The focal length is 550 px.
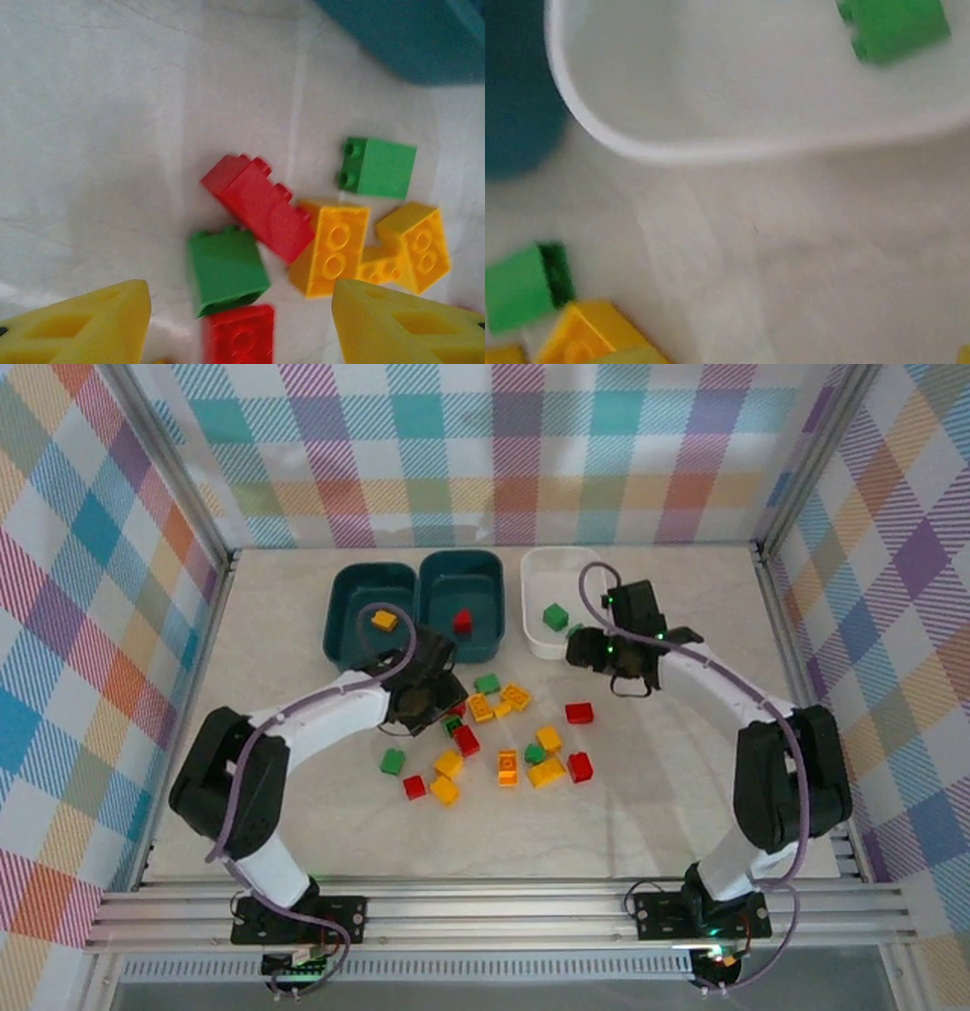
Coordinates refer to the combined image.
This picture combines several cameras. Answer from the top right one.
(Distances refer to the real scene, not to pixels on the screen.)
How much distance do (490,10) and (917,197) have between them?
17.1 centimetres

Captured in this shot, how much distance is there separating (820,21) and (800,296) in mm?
107

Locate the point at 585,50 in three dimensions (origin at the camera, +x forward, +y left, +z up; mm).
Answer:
(193, 48, 45)

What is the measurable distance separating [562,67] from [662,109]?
5.5 cm

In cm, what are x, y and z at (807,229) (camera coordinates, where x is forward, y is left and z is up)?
(20.9, -3.1, -1.8)

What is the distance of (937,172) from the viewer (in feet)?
0.617

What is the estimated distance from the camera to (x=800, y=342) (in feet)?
0.680

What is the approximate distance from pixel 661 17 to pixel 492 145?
8.5 cm

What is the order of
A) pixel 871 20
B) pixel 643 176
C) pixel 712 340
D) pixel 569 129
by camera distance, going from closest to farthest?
1. pixel 871 20
2. pixel 712 340
3. pixel 643 176
4. pixel 569 129

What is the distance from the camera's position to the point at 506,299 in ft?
0.844

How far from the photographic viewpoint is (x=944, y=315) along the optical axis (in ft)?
0.601

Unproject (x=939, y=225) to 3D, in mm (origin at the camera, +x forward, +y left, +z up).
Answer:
(186, -75, -15)

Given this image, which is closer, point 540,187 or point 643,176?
point 643,176

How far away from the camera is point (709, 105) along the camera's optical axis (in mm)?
232

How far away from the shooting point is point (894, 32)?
17.1 centimetres

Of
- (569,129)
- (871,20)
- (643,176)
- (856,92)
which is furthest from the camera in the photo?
(569,129)

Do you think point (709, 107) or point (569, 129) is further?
point (569, 129)

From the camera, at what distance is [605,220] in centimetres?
25.5

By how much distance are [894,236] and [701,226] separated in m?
0.080

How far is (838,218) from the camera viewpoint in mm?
204

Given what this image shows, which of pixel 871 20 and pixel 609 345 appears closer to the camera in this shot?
pixel 871 20

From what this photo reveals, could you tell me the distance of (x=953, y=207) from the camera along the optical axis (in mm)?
185

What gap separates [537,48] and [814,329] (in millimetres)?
160
